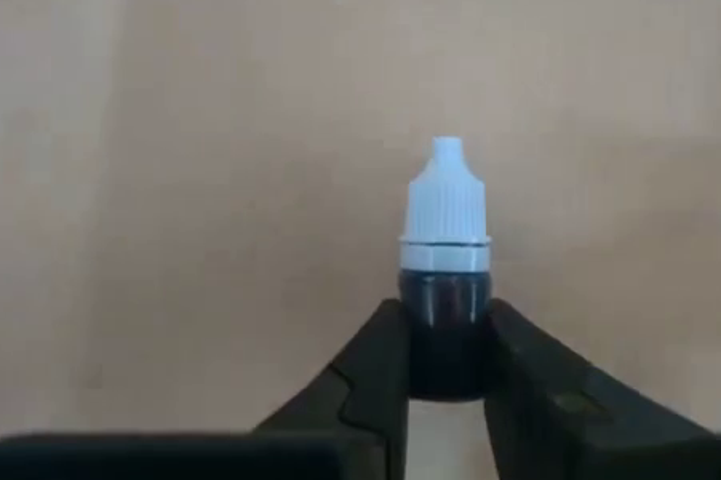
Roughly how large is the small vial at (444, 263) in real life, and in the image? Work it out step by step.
Actual size ~ 5.1 cm
Edge pixels: (444, 136), (444, 399)
Size in the image = 399 - 136 = 263 px
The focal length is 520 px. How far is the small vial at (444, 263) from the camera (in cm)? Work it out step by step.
Depth = focal length * actual size / size in the image = 520 * 5.1 / 263 = 10.1 cm
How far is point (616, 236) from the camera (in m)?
0.132
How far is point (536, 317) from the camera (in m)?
0.131
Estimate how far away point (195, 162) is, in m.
0.119
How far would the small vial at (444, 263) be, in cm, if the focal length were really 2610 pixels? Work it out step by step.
Depth = focal length * actual size / size in the image = 2610 * 5.1 / 263 = 50.6 cm
